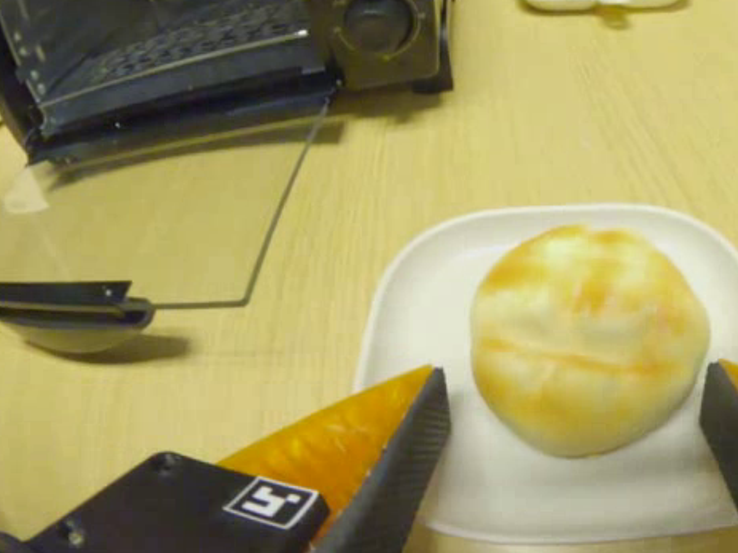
Input: Say the depth of the square white plate located at (735, 297). I need it in inches.
Output: 5.9 inches
Input: How much distance lies between the square white plate located at (735, 297) and the round golden bun located at (587, 360), point to point (inches)?
Output: 3.0 inches
Input: depth from camera for the spot at (200, 338)
I need it in inches.
Output: 9.0 inches
